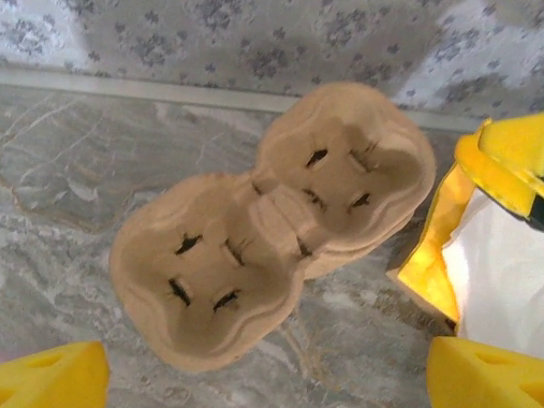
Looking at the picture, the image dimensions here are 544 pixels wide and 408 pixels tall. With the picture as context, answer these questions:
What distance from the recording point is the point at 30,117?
0.40 m

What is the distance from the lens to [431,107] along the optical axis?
0.52m

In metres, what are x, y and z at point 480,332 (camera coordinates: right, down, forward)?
(0.185, 0.114, 0.376)

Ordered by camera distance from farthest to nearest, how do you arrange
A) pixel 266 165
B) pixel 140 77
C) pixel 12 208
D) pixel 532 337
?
pixel 140 77 > pixel 532 337 > pixel 12 208 > pixel 266 165

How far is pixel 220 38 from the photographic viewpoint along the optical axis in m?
0.40

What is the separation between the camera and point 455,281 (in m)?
0.36

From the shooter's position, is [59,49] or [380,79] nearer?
[59,49]

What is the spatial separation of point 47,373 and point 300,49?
1.294 ft

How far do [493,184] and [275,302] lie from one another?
0.526ft

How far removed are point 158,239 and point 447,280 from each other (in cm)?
24.4

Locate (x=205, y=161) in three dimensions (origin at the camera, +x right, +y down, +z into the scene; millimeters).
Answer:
(-67, -43, 423)

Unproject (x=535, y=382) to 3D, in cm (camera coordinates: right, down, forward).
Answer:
(4.4, 3.0, 7.0)

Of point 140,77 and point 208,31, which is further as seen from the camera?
point 140,77

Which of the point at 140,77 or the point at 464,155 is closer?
the point at 464,155

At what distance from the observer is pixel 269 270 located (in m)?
0.27

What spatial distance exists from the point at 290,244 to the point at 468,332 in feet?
0.66

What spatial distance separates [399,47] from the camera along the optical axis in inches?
16.43

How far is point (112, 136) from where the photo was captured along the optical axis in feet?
1.34

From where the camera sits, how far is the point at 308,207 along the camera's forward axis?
276 millimetres

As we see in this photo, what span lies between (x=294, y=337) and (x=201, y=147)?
206 mm

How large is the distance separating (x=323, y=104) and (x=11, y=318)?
0.30m

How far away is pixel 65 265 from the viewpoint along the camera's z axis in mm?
362

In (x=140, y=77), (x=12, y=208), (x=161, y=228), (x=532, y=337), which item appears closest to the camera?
(x=161, y=228)
